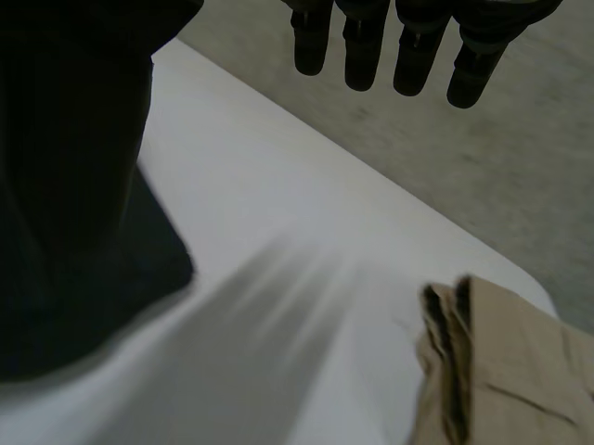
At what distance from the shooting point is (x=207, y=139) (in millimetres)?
449

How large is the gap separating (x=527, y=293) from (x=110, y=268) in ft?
1.933

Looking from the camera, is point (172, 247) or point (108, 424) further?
point (172, 247)

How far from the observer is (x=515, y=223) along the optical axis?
63.1 cm

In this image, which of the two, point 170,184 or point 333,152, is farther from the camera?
point 333,152

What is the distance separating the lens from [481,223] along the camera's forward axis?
0.654 m

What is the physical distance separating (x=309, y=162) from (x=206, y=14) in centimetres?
41.7

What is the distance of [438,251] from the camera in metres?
0.523

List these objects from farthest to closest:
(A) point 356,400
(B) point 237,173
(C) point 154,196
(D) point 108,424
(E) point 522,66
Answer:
(E) point 522,66, (B) point 237,173, (C) point 154,196, (A) point 356,400, (D) point 108,424

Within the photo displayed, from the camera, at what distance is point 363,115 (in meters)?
0.671

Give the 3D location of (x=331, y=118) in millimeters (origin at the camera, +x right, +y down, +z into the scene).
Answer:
(73, -193, 696)

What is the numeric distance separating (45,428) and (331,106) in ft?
2.089

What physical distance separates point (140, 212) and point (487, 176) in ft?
1.866

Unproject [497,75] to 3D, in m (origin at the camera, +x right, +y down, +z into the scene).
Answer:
(0.320, -0.227, 0.570)

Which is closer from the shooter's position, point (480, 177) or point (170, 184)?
point (170, 184)

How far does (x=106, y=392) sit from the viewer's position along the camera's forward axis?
18.2 cm

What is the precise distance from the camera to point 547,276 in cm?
63.9

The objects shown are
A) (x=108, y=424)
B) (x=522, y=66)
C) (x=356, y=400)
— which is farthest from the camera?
(x=522, y=66)

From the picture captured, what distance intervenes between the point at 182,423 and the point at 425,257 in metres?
0.383

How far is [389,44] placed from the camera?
2.020ft

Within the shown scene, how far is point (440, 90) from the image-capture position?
0.608 metres

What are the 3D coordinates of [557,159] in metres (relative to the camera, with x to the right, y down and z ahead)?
(0.419, -0.095, 0.575)

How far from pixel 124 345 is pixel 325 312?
156mm
